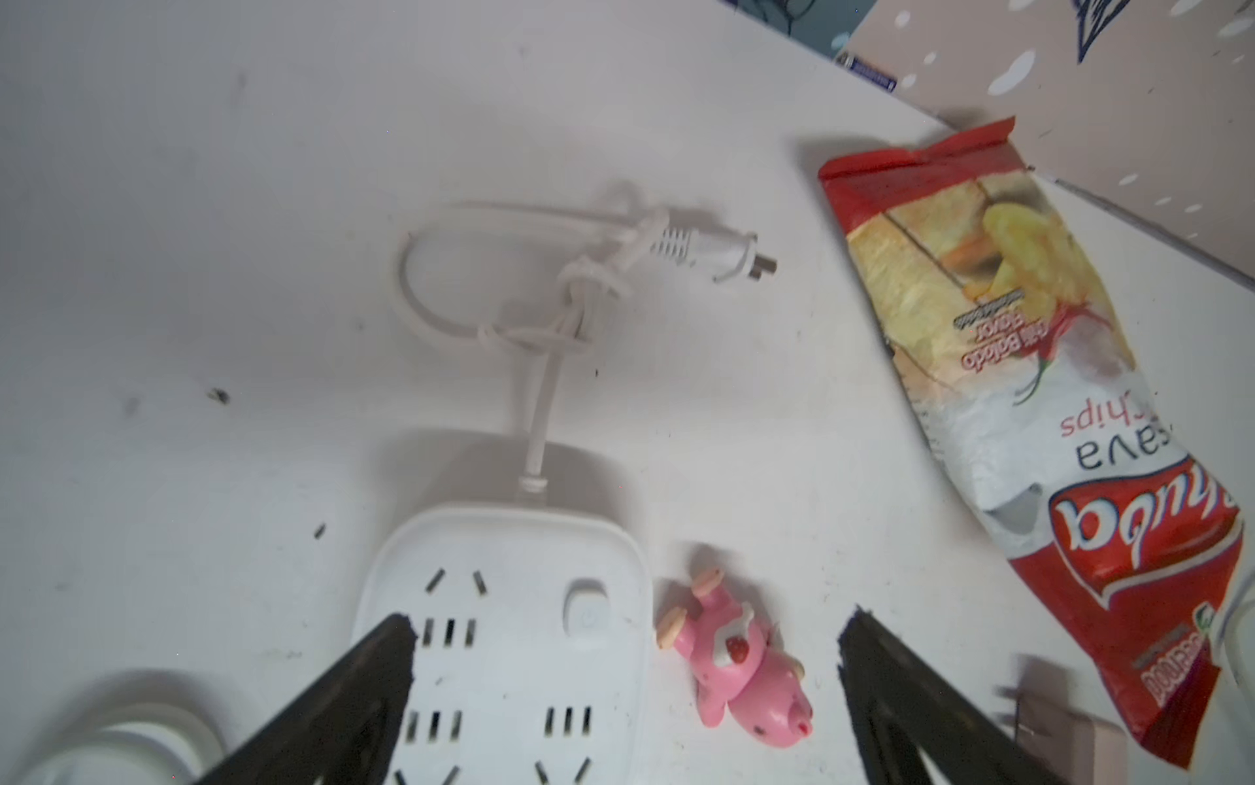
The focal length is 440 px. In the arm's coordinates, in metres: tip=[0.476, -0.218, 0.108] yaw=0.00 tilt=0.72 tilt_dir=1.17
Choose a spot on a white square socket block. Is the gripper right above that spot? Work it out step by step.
White square socket block: at (502, 632)
Going straight down, the gripper lands at: (556, 569)
Offset right in the image ≈ -0.018 m
Offset up in the image ≈ -0.018 m
Image right, in the arm's axes = (cos(yaw), sin(yaw)) = (cos(0.00), sin(0.00)) = (1.000, 0.000)
Image up, in the arm's axes = (-sin(yaw), cos(yaw)) = (0.000, 1.000)
Move = offset right × image right + offset up × image up = -0.018 × (1.000, 0.000) + (-0.018) × (0.000, 1.000) = (-0.018, -0.018) m
Goal = tip + move = (0.476, -0.218) + (-0.018, -0.018) = (0.458, -0.236) m
Distance to move = √((-0.018)² + (-0.018)²) = 0.025 m
Lined up (within 0.02 m)? 0.025 ≥ 0.02, so no
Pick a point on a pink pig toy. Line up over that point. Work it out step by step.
Pink pig toy: at (734, 666)
Going straight down, the gripper lands at: (556, 569)
Offset right in the image ≈ 0.069 m
Offset up in the image ≈ -0.037 m
Image right, in the arm's axes = (cos(yaw), sin(yaw)) = (cos(0.00), sin(0.00)) = (1.000, 0.000)
Image up, in the arm's axes = (-sin(yaw), cos(yaw)) = (0.000, 1.000)
Move = offset right × image right + offset up × image up = 0.069 × (1.000, 0.000) + (-0.037) × (0.000, 1.000) = (0.069, -0.037) m
Goal = tip + move = (0.476, -0.218) + (0.069, -0.037) = (0.545, -0.255) m
Distance to move = √(0.069² + (-0.037)²) = 0.078 m
Lined up already (within 0.02 m)? 0.078 ≥ 0.02, so no
